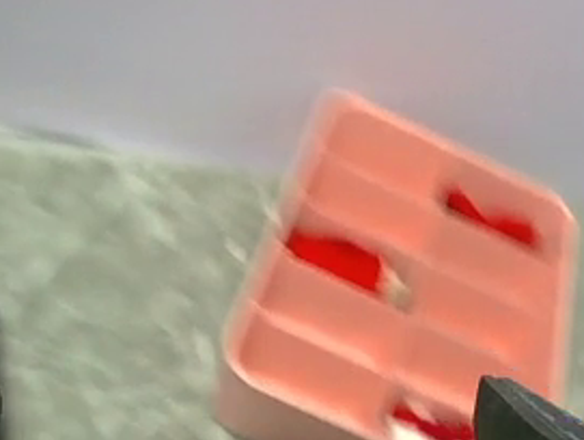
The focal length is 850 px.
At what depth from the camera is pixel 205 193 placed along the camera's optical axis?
2.375 ft

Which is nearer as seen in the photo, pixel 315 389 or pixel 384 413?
pixel 384 413

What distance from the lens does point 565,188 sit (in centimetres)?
87.9

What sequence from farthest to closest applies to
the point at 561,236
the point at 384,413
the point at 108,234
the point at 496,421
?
the point at 561,236, the point at 108,234, the point at 384,413, the point at 496,421

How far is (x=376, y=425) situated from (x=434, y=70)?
1.018 ft

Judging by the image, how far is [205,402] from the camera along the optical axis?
59.8 cm

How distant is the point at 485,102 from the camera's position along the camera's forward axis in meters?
0.759

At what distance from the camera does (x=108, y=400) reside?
0.574m

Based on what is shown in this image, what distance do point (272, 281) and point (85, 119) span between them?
21.8cm

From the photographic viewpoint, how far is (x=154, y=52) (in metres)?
0.663

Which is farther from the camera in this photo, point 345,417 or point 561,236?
point 561,236

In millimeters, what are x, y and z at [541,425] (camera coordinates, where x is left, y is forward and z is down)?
(-34, 113, 28)

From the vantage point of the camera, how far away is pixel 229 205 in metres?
0.723

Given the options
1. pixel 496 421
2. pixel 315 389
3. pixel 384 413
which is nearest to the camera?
pixel 496 421

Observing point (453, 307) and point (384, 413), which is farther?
point (453, 307)

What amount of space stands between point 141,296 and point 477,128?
35.0 centimetres

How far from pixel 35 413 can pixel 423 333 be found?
0.285m

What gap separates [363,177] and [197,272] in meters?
0.157

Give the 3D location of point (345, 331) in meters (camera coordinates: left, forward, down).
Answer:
(-0.041, 0.641, 0.085)

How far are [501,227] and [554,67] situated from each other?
142 millimetres

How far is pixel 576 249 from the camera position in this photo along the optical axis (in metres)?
0.843

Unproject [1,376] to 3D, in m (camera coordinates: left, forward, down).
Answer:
(0.197, 0.558, 0.106)

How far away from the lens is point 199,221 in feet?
2.303
